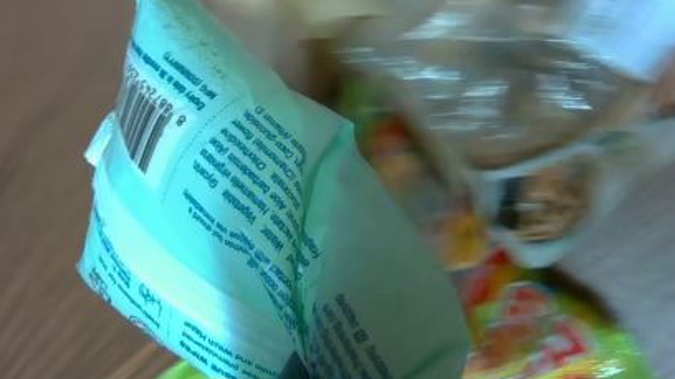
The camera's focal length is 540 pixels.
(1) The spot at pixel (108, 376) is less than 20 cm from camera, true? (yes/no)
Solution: No.
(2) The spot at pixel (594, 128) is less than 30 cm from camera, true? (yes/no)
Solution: Yes.
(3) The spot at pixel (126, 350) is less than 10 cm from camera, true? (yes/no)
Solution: No.
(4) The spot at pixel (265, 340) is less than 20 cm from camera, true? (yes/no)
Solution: Yes.
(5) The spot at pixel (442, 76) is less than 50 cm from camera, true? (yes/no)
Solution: Yes.
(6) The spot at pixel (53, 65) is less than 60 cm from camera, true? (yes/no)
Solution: Yes.
